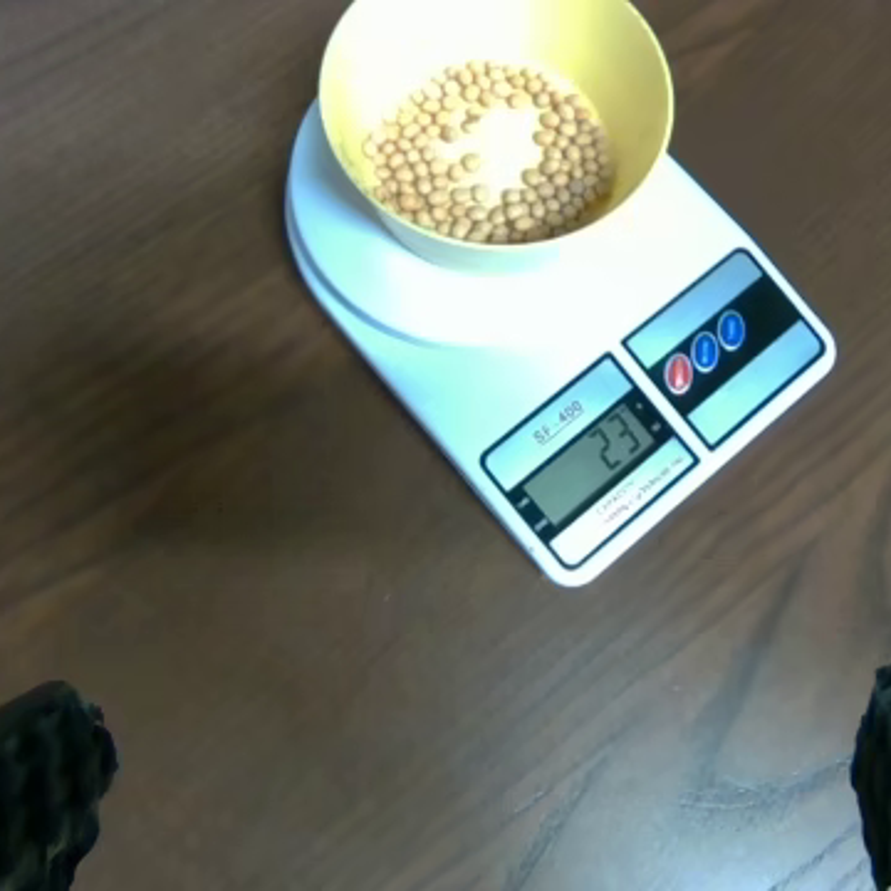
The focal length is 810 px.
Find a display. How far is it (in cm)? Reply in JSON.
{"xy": [605, 454], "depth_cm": 30.5}
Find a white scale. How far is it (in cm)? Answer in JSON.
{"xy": [592, 372], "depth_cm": 31.0}
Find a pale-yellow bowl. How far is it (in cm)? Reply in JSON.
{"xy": [582, 38], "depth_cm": 29.9}
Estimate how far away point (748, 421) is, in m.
0.314
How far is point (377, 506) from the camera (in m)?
0.315
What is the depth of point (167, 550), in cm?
30.7
